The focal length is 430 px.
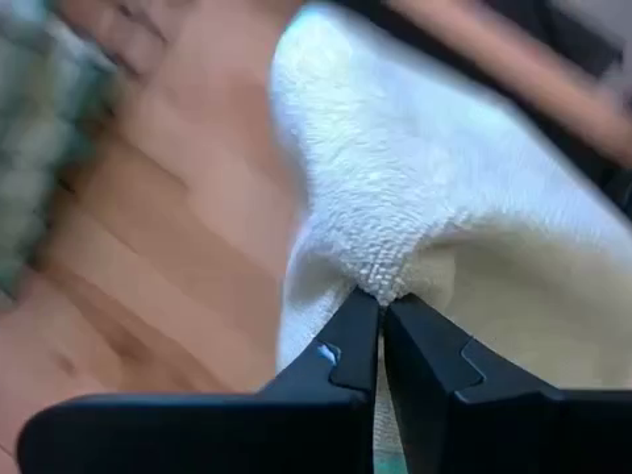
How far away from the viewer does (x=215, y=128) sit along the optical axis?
263 mm

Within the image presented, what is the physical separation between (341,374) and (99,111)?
0.270 m

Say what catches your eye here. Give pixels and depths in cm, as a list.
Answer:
- green towel (382, 269): 9.7 cm

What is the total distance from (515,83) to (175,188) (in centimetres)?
20.2

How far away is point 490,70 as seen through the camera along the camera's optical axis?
0.689 feet

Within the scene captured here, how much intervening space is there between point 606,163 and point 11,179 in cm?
32.3

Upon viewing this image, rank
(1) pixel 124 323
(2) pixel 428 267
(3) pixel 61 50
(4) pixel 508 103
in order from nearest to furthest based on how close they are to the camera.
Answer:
(2) pixel 428 267 → (4) pixel 508 103 → (3) pixel 61 50 → (1) pixel 124 323

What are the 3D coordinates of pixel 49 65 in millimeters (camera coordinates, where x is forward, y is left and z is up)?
(243, 145, 94)

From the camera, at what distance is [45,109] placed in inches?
9.65

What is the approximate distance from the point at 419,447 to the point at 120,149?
0.865 ft

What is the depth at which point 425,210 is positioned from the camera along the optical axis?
10.8 cm

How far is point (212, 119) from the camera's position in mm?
263

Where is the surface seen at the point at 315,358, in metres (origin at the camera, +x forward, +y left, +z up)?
(0.068, 0.000, -0.019)

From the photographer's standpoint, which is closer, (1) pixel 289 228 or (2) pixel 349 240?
(2) pixel 349 240

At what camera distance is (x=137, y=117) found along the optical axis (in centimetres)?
27.3

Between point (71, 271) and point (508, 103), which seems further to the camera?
point (71, 271)

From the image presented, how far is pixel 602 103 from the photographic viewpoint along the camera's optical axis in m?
0.209

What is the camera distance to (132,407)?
0.114 ft
